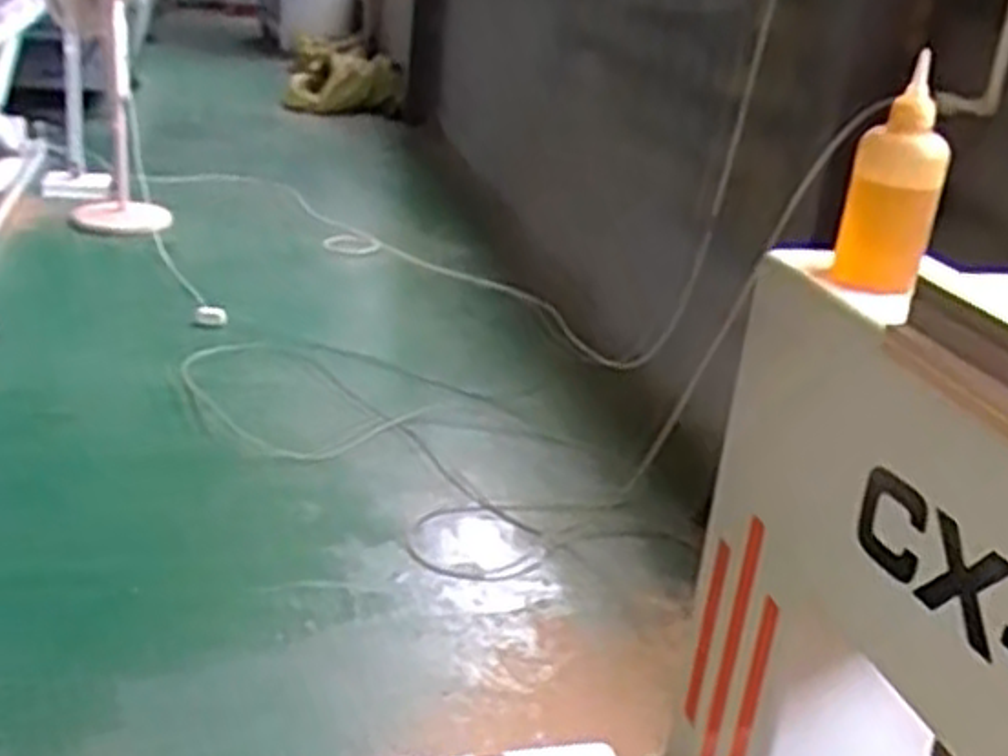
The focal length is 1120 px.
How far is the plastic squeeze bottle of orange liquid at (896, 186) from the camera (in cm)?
75.6
